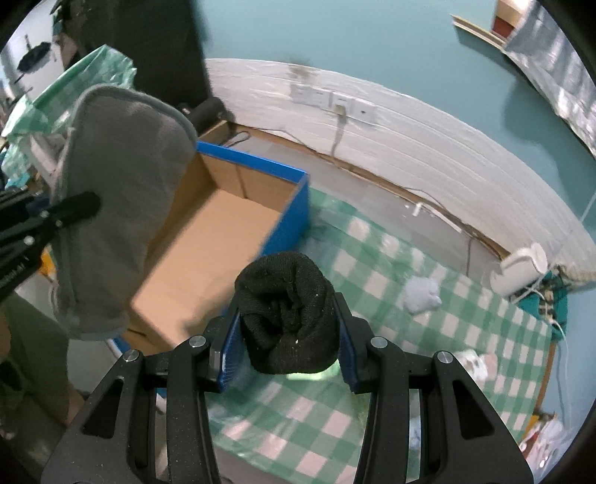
<question>does the point at x=333, y=123 sit closer to the lens than the black rolled sock at x=288, y=312 does
True or false?</question>
<answer>False.</answer>
<question>Figure out whether the point at x=269, y=71 or the box at x=223, y=238 is nearer the camera.</question>
<answer>box at x=223, y=238</answer>
<question>how far away is the grey towel at x=119, y=208 from the camera in this shot
Give it in mm.</question>
<answer>133</answer>
<question>Give me the range from the camera to the checked cloth at x=372, y=260. Give it in mm.</question>
<answer>331</answer>
